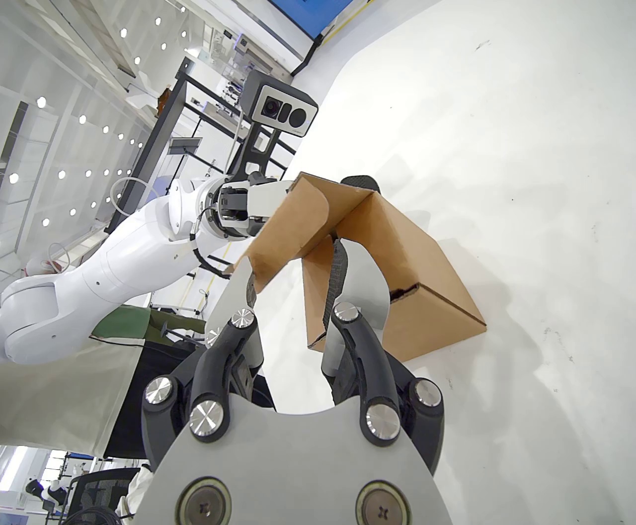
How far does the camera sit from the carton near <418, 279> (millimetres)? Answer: 109
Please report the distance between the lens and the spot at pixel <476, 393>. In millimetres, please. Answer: 135
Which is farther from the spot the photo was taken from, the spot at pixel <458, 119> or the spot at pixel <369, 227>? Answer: spot at pixel <458, 119>
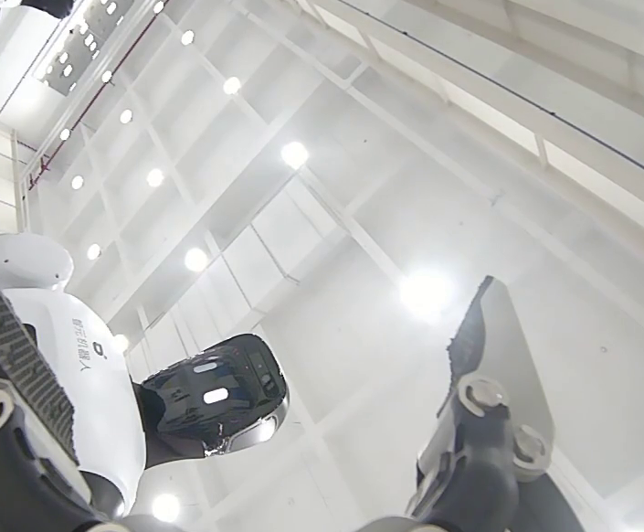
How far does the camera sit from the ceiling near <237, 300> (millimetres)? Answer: 5195
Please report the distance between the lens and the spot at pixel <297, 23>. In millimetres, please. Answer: 6128
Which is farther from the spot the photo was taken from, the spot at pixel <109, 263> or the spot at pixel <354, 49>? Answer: spot at pixel <109, 263>
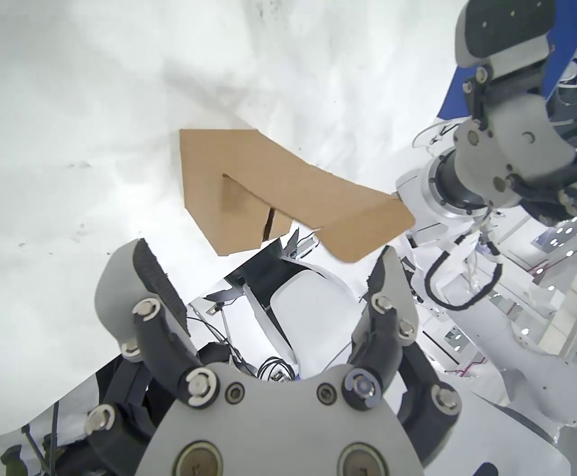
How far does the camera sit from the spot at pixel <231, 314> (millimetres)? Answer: 2362
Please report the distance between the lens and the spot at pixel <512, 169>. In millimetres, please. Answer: 129
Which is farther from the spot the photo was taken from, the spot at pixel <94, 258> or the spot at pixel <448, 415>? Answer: spot at pixel <94, 258>
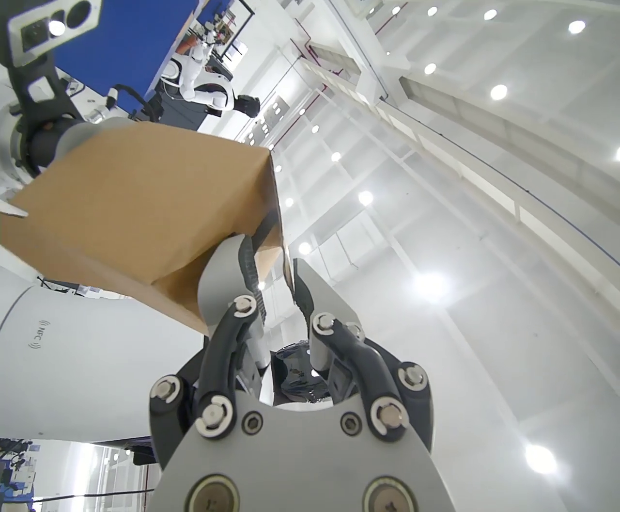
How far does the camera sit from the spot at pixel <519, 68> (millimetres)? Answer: 3289
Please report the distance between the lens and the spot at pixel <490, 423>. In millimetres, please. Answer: 2542
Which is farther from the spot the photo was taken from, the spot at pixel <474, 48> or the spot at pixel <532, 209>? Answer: spot at pixel <474, 48>
